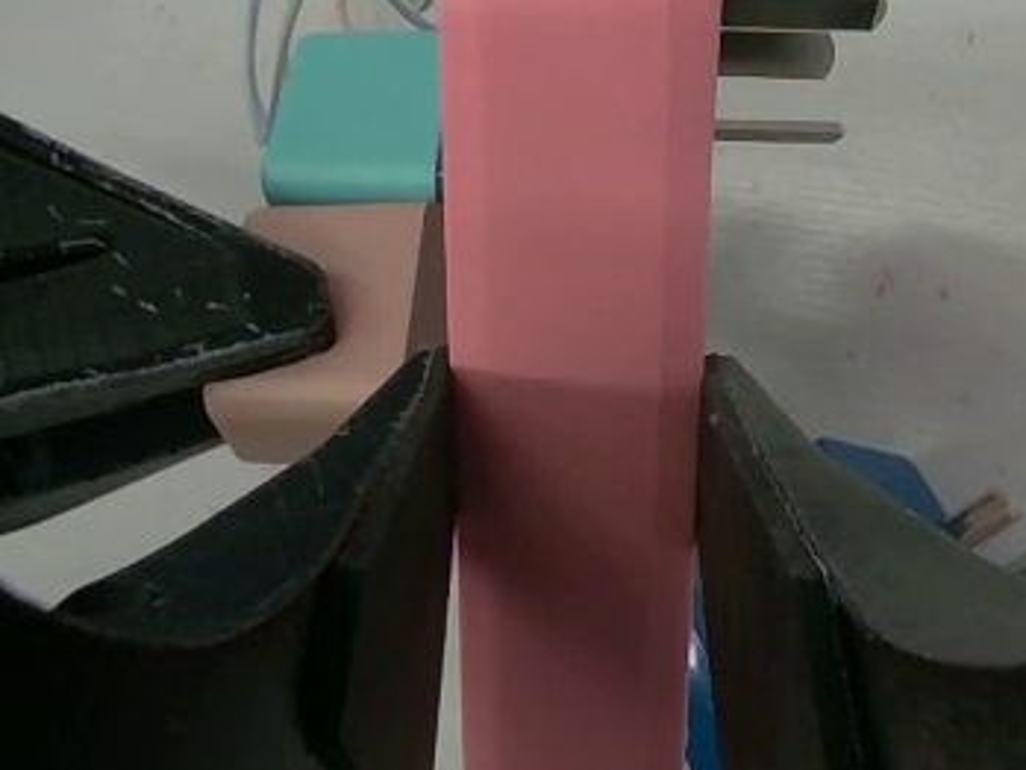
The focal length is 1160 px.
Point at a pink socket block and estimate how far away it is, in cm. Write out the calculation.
Pixel: (565, 407)
Opposite edges: (451, 367), (701, 367)
Apparent size = 701 − 451 = 250 px
True size ≈ 2.9 cm
Distance = focal length × true size ÷ apparent size = 1160 × 2.9 ÷ 250 = 13.5 cm
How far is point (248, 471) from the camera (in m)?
0.41
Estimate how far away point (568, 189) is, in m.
0.13
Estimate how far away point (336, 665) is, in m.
0.07
